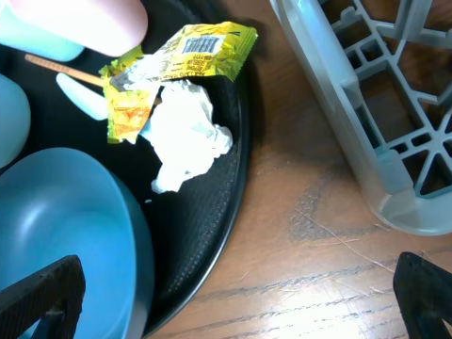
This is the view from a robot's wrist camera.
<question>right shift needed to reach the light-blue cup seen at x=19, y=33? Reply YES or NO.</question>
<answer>NO.</answer>
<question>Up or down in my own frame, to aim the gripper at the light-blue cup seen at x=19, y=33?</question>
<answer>Up.</answer>
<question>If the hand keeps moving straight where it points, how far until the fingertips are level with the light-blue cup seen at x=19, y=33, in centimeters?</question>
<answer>19.1 centimeters.</answer>
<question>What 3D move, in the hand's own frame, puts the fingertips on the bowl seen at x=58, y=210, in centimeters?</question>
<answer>16.6 centimeters to the left, 8.0 centimeters down and 16.4 centimeters forward.</answer>
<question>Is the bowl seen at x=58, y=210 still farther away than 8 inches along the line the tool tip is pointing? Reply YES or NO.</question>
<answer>NO.</answer>
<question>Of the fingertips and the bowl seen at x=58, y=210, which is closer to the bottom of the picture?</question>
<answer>The fingertips.</answer>
